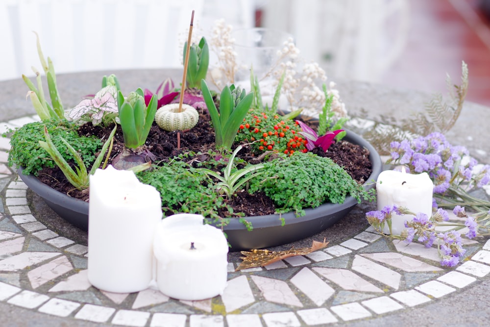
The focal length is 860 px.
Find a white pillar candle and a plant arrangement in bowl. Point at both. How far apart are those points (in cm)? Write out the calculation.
White pillar candle: at (121, 230), depth: about 75.8 cm
Plant arrangement in bowl: at (200, 158), depth: about 91.5 cm
Gap in the image plane: about 8.9 cm
Depth gap = 91.5 - 75.8 = 15.7 cm
Total distance = sqrt(gap in the image plane^2 + depth gap^2) = sqrt(8.9^2 + 15.7^2) = 18.0 cm
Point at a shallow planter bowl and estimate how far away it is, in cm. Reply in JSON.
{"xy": [235, 229], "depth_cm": 81.7}
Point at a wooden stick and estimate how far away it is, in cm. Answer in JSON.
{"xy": [186, 63], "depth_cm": 91.3}
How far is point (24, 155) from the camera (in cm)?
90.0
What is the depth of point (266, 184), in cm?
86.4
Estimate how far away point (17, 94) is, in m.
1.234
